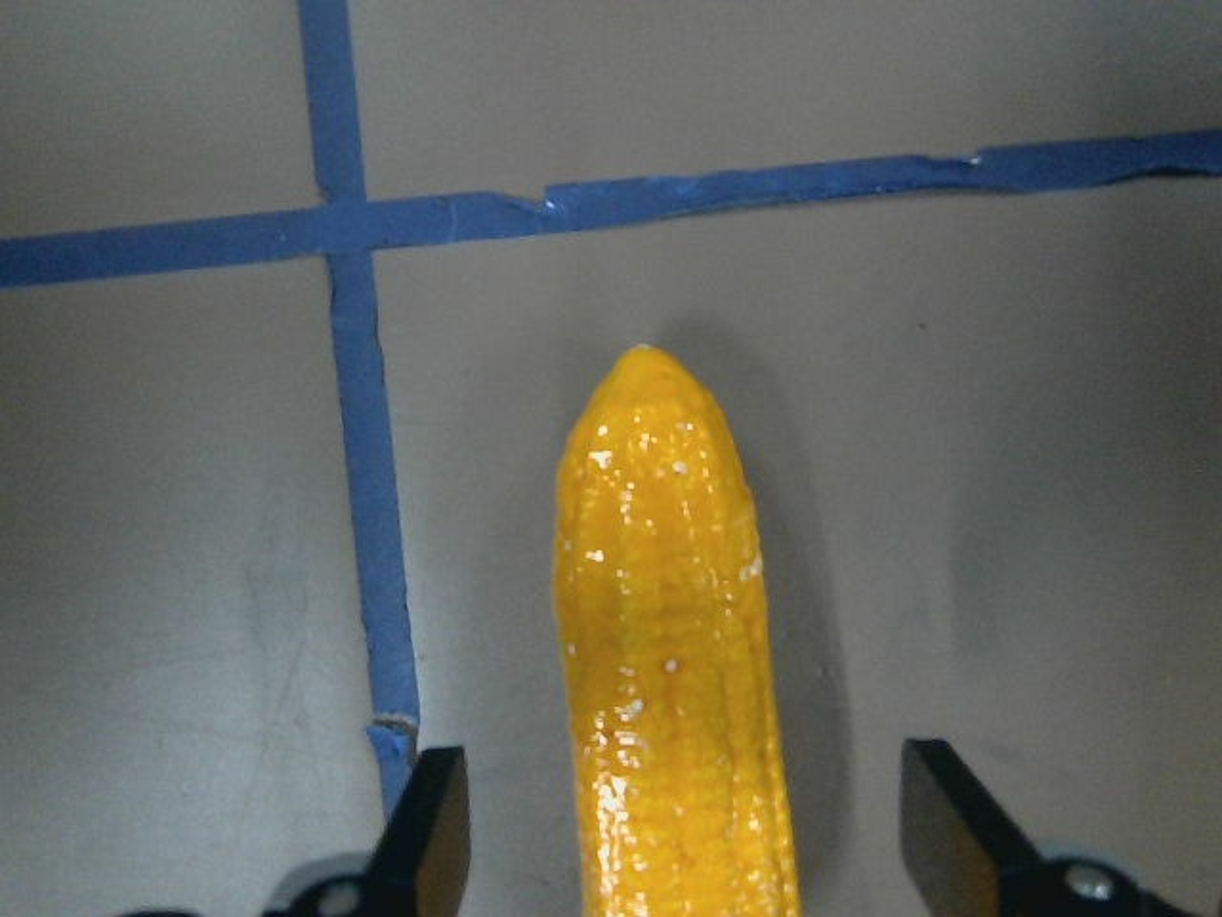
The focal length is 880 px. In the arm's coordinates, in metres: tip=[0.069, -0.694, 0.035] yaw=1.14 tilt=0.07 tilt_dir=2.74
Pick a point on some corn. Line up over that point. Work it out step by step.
Corn: at (669, 631)
Spot straight below the gripper: (682, 784)
Offset right in the picture ≈ -0.002 m
Offset up in the picture ≈ 0.029 m
Picture right, in the arm's axes = (cos(yaw), sin(yaw)) = (cos(1.14), sin(1.14)) = (0.418, 0.909)
Picture up, in the arm's axes = (-sin(yaw), cos(yaw)) = (-0.909, 0.418)
Move = offset right × picture right + offset up × picture up = -0.002 × (0.418, 0.909) + 0.029 × (-0.909, 0.418) = (-0.027, 0.010) m
New position = tip + move = (0.069, -0.694) + (-0.027, 0.010) = (0.042, -0.684) m
Distance to move = √((-0.027)² + 0.010²) = 0.029 m
Lined up to begin with (within 0.02 m)? 0.029 ≥ 0.02, so no
